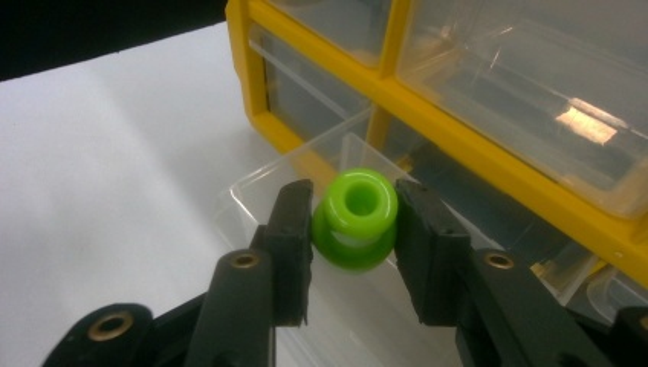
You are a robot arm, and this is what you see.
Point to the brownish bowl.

I don't see the brownish bowl anywhere in the frame.

